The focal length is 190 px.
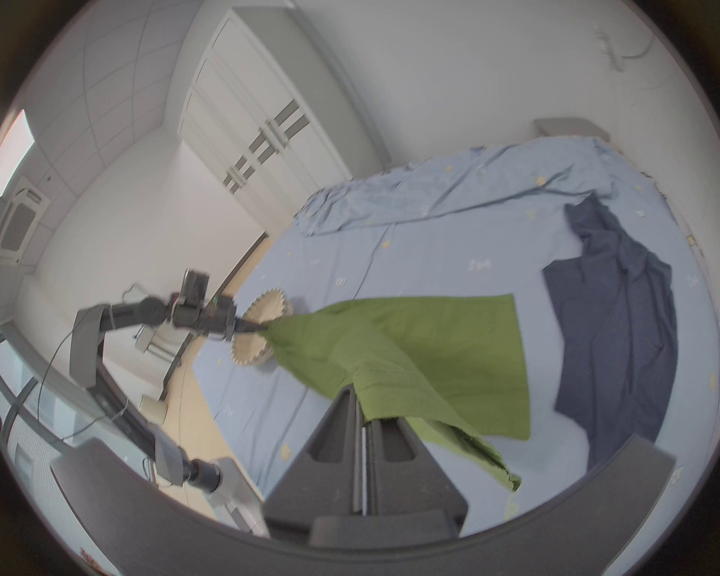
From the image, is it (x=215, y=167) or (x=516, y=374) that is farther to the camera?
(x=215, y=167)

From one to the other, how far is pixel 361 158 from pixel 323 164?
28.4 cm

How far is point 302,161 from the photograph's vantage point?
1249 mm

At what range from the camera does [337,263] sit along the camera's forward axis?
701 mm

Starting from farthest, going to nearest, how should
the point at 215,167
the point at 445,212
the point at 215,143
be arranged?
the point at 215,167 > the point at 215,143 > the point at 445,212

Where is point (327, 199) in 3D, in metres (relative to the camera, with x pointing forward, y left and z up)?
(1.093, 0.195, 0.528)

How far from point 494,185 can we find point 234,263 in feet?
13.093

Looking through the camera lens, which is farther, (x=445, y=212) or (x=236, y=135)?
(x=236, y=135)

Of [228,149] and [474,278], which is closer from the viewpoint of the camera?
[474,278]

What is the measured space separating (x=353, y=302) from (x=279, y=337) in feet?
0.678

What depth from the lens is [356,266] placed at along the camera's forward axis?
633mm

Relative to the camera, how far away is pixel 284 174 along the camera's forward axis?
141.5 cm

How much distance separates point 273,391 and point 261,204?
6.636ft

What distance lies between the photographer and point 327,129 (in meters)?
1.017

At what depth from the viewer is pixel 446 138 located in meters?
1.140

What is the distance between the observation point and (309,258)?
843 millimetres

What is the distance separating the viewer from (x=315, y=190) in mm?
1447

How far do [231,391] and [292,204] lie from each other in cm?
163.9

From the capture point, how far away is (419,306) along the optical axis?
416 millimetres

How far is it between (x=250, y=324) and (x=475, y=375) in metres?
0.470

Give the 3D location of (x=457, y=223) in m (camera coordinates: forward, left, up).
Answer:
(0.519, -0.287, 0.189)

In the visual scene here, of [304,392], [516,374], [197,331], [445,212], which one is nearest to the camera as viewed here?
[516,374]

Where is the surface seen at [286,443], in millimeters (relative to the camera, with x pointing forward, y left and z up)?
(356, 169, -355)
